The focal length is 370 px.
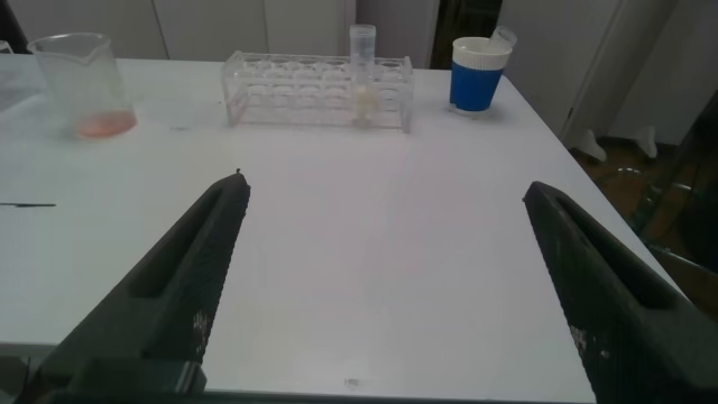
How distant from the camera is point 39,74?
59.7 cm

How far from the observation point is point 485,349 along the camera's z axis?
254 mm

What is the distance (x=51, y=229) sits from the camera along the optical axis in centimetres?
32.6

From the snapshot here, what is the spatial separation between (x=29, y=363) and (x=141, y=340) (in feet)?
0.934

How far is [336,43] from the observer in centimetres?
108.2

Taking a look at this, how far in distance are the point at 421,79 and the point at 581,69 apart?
3.872 feet

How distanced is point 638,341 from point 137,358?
0.090 metres

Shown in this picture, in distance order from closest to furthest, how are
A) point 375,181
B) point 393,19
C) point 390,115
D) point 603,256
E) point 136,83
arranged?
point 603,256 → point 375,181 → point 390,115 → point 136,83 → point 393,19

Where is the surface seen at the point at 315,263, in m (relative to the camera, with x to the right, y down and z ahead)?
(-0.034, 0.048, 0.309)

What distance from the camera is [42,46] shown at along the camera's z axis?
409 millimetres

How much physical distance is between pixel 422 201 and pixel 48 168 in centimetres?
40.9

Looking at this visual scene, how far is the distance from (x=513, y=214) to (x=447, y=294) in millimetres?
128

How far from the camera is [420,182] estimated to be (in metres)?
0.399

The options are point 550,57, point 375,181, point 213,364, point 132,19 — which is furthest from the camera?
point 550,57

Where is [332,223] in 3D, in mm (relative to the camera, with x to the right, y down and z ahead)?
(-22, 17, 345)

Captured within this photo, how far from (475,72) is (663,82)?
175.3 cm

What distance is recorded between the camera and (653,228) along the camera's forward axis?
1.299 metres

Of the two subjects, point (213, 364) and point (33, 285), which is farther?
point (33, 285)

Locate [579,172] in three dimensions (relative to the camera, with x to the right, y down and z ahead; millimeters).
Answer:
(260, -39, 422)

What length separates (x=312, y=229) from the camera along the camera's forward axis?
0.338 m

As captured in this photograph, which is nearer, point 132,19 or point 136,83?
point 136,83

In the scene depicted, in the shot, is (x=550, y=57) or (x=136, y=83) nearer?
(x=136, y=83)

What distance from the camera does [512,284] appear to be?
0.974ft
